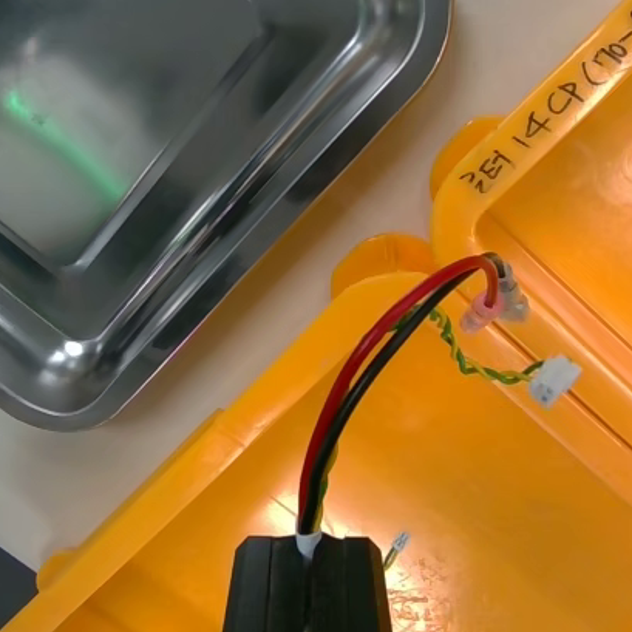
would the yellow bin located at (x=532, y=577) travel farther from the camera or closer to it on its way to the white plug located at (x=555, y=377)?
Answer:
Closer
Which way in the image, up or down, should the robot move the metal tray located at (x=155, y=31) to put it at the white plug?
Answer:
Down
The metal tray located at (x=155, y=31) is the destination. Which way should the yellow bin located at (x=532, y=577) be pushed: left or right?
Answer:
Left
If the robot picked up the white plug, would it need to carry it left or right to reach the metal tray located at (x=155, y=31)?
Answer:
Left
